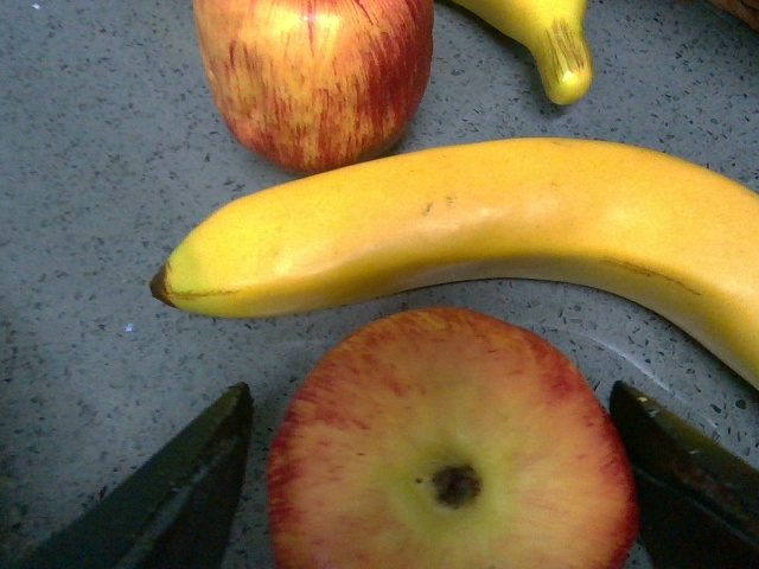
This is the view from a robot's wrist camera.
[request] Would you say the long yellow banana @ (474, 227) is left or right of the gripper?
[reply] Right, that's it.
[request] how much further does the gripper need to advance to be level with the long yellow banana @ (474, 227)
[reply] Roughly 0.031 m ahead of the tips.
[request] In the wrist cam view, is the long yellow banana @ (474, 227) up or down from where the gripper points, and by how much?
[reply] Move 0.025 m up.
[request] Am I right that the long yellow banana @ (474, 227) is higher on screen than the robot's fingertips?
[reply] Yes.
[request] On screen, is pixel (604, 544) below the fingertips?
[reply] Yes.
